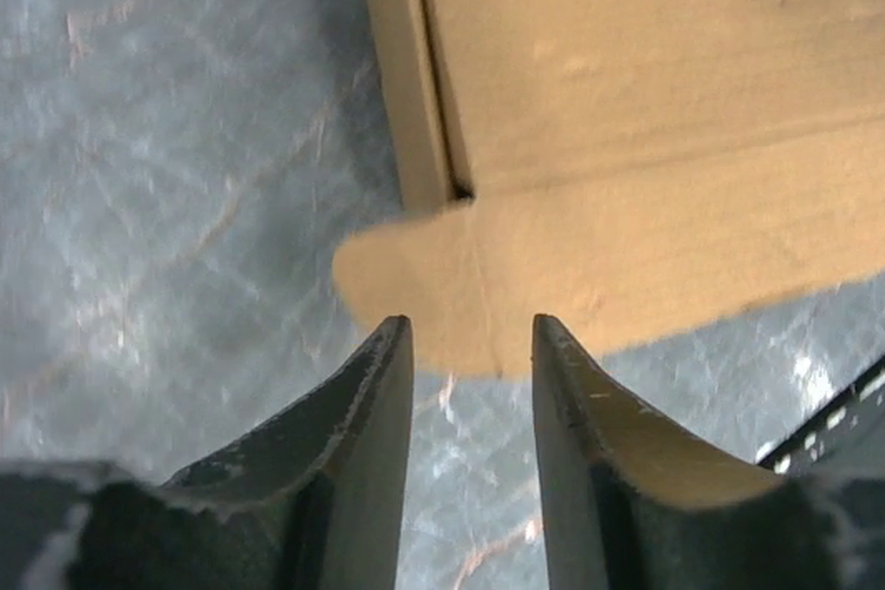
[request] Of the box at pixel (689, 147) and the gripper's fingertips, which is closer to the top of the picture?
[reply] The box at pixel (689, 147) is closer to the top edge than the gripper's fingertips.
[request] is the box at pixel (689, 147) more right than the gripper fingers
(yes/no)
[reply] Yes.
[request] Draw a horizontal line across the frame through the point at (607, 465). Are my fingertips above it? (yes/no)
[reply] Yes.
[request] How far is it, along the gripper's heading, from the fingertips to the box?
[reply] Roughly 7.1 cm ahead of the tips.
